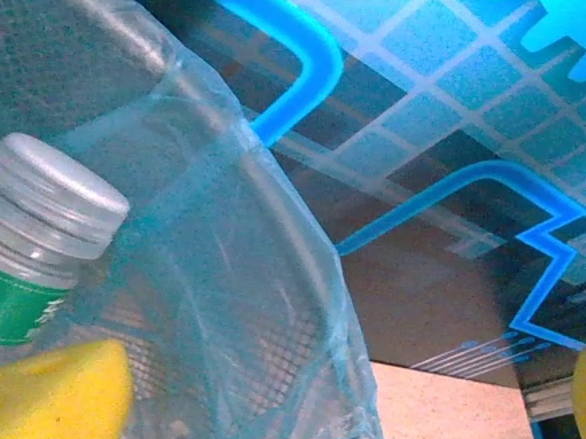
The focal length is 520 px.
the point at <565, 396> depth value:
71.8 cm
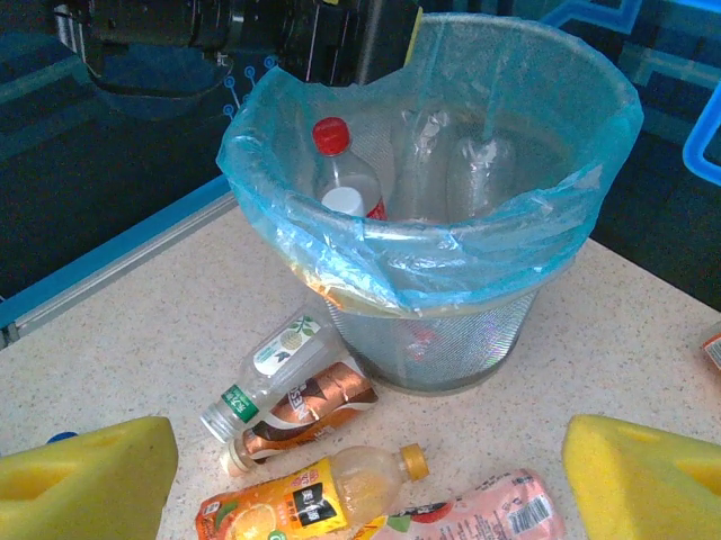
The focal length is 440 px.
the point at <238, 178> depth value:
29.6 cm
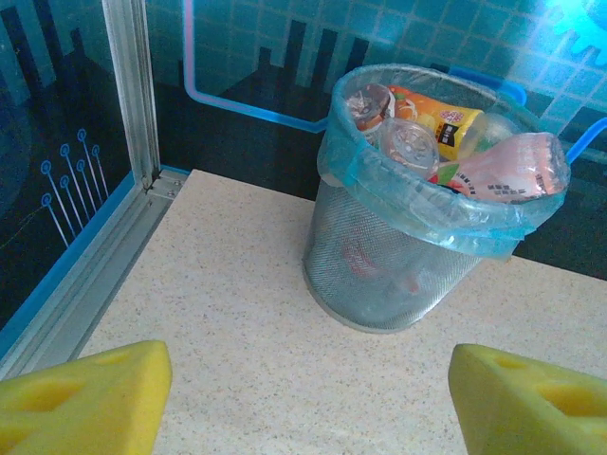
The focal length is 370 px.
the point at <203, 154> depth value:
66.1 cm
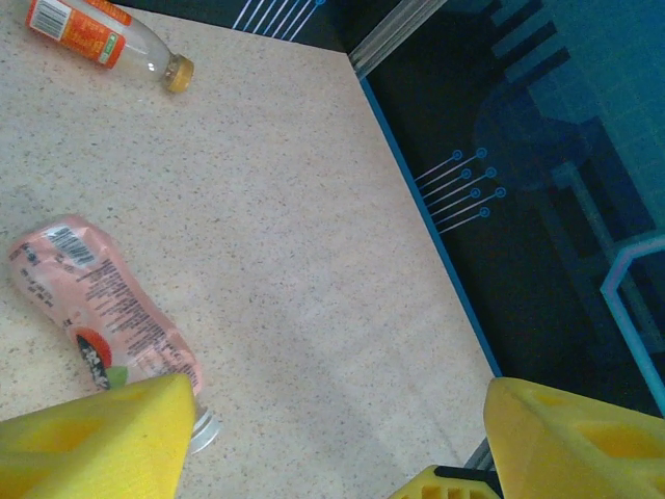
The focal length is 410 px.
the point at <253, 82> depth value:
57.1 cm
